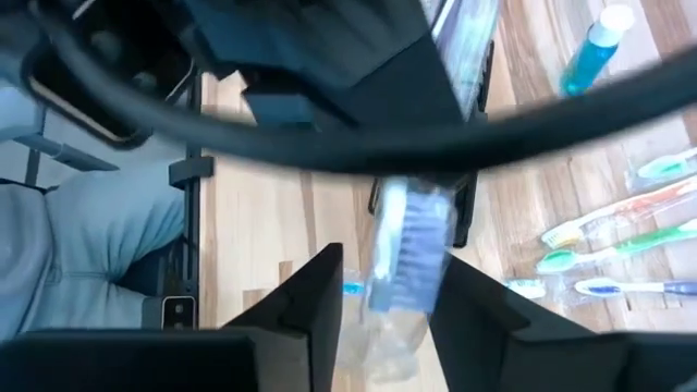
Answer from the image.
Getting the fingertips onto the wrapped blue toothbrush near (408, 245) requires moving 0.006 m to the right, 0.009 m up and 0.009 m back.
